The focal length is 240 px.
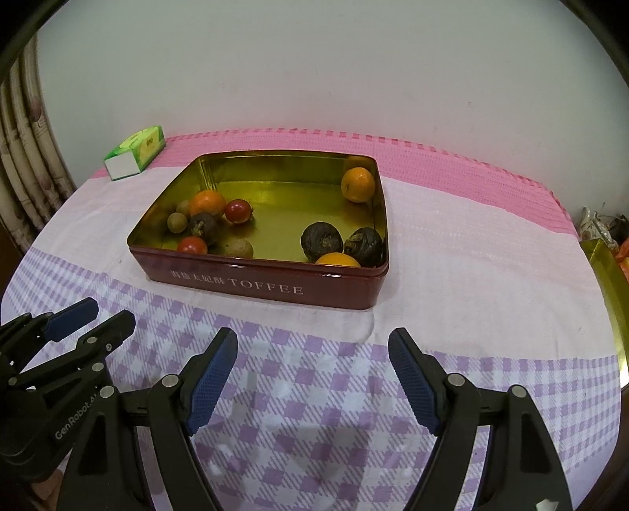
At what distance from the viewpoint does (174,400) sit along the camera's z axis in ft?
0.205

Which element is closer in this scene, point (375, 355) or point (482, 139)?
point (375, 355)

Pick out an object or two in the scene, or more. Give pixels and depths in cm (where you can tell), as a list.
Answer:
- dark red toffee tin (256, 287): 19.8 cm
- gold container (606, 275)

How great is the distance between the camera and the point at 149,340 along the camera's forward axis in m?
0.183

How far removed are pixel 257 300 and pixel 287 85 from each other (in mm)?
416

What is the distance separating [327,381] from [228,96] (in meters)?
0.543

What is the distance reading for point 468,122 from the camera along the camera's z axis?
1.118 feet

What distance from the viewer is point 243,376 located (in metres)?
0.172

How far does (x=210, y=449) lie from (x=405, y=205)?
0.345 metres

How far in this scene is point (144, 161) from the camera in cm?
38.5

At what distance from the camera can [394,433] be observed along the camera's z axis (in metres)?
0.145

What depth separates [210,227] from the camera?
228 millimetres

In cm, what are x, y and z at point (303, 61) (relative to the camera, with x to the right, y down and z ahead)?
(-1.9, -38.3, 33.0)

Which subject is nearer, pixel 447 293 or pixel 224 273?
pixel 224 273

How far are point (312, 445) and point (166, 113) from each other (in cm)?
69.5

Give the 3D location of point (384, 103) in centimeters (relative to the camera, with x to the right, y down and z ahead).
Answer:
(13.4, -31.1, 36.8)

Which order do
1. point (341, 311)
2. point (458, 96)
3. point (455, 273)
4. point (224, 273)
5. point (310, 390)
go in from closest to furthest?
point (310, 390)
point (224, 273)
point (341, 311)
point (455, 273)
point (458, 96)

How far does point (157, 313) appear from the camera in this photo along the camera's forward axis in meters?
0.201
